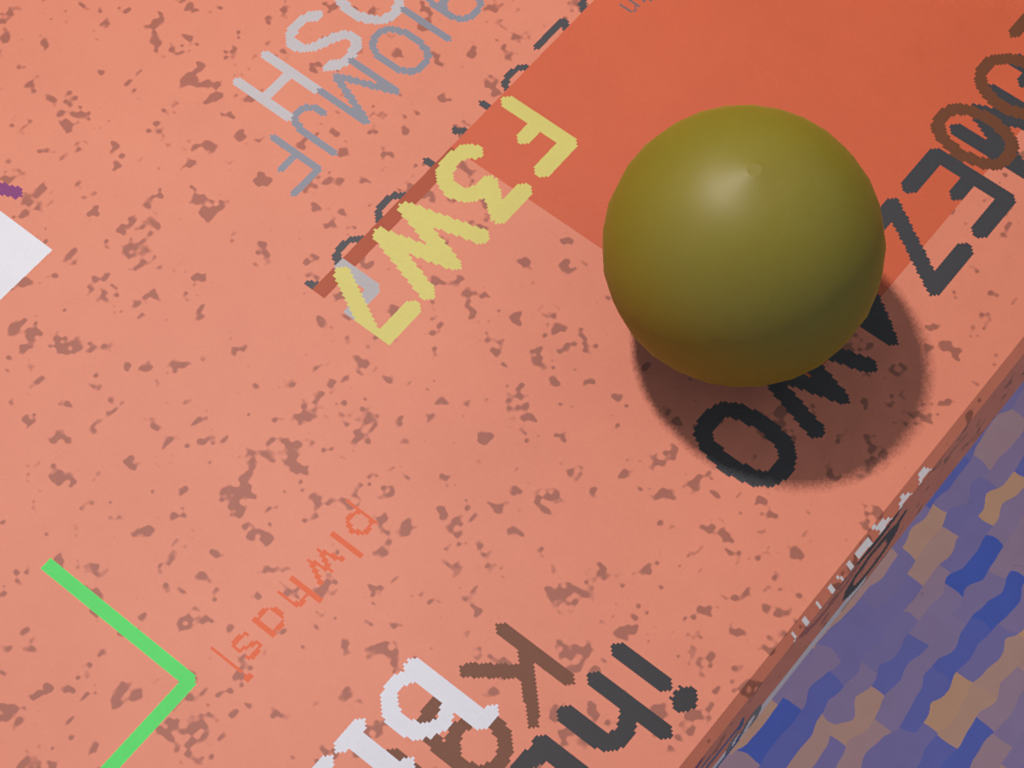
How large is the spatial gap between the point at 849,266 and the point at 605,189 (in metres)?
0.078

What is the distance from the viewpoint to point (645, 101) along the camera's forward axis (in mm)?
493

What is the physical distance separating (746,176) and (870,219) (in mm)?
28

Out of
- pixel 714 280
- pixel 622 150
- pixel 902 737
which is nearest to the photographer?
pixel 714 280

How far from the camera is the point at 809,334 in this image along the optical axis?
423 mm

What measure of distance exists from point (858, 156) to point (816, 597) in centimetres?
10.6

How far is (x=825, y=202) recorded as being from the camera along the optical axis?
418 millimetres

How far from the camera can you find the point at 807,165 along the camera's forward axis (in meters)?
0.420

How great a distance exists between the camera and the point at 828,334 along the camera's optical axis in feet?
1.398

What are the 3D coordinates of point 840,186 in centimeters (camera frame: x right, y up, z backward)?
(6.3, 3.8, -42.2)

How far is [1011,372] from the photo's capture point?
0.466 m

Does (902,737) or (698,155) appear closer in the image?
(698,155)

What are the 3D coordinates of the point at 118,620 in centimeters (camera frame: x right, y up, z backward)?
(-7.9, -4.7, -43.8)

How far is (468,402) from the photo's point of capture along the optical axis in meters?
0.459

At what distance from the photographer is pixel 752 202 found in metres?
0.414

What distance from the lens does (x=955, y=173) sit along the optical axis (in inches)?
19.01

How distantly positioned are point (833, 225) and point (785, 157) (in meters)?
0.016

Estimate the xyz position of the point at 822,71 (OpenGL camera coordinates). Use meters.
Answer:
(0.070, 0.071, -0.496)

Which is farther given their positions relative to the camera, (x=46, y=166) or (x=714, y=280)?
(x=46, y=166)

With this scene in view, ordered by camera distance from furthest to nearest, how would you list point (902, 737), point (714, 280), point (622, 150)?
point (902, 737) → point (622, 150) → point (714, 280)

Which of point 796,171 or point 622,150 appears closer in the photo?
point 796,171

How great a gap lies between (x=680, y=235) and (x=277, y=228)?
10.4 cm

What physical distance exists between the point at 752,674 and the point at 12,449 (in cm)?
15.9
